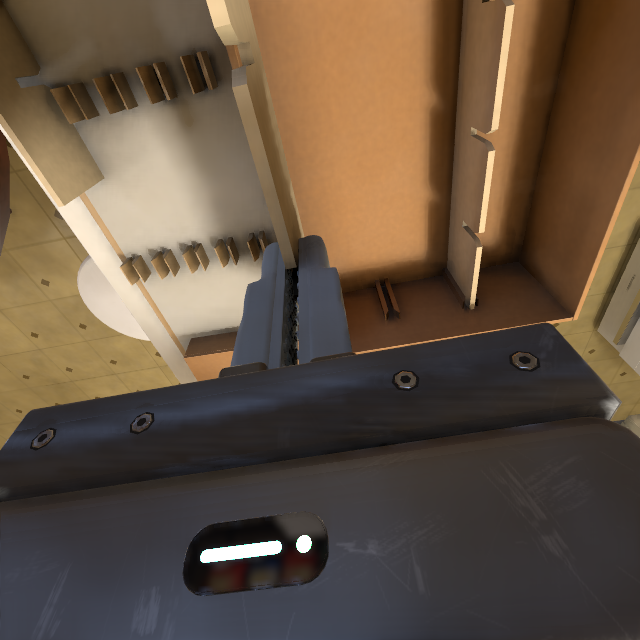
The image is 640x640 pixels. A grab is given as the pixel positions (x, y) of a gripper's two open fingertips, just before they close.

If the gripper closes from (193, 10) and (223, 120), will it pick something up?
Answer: Yes

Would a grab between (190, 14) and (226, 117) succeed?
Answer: Yes

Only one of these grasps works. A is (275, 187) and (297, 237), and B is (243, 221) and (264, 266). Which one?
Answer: B

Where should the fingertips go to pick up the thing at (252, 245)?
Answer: [[248, 221], [260, 266]]

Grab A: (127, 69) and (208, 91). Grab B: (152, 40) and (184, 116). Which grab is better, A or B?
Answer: B

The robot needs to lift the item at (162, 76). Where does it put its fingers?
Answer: [[149, 34], [185, 120]]

